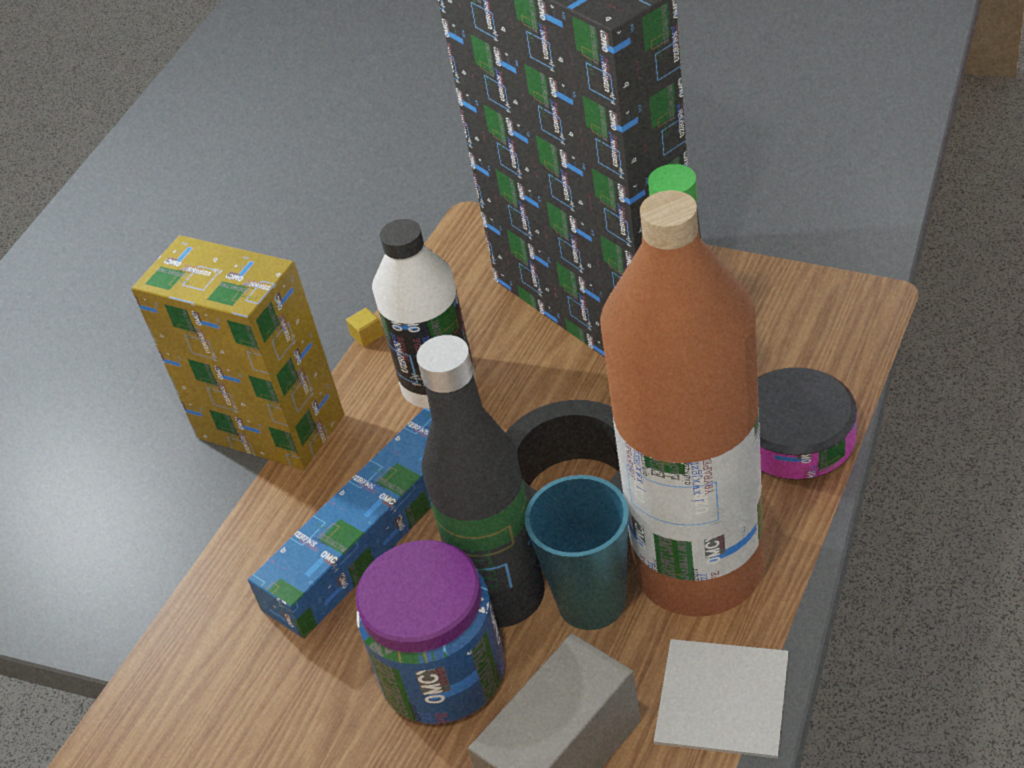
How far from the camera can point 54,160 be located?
8.522ft

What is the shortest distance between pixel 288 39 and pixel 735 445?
2.900 feet

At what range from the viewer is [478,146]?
3.651 feet

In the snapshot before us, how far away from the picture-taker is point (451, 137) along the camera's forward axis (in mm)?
1381

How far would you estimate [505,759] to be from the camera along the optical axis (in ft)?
2.758

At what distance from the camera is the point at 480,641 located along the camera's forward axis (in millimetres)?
895

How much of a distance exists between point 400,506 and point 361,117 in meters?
0.534

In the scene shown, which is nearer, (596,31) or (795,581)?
(596,31)

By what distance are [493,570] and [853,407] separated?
0.947ft

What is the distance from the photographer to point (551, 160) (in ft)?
3.397

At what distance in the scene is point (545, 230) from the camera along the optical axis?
43.40 inches

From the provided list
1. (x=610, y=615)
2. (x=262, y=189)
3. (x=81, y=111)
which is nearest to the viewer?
(x=610, y=615)

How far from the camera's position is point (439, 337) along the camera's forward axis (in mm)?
846

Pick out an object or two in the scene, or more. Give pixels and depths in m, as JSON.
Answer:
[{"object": "can", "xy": [804, 423], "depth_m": 1.020}, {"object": "cube", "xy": [365, 327], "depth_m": 1.180}]

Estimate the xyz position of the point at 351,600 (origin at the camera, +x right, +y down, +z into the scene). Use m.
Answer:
(-0.112, 0.151, 1.012)

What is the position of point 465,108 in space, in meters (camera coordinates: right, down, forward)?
(-0.035, -0.208, 1.095)

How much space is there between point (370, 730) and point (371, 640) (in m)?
0.080
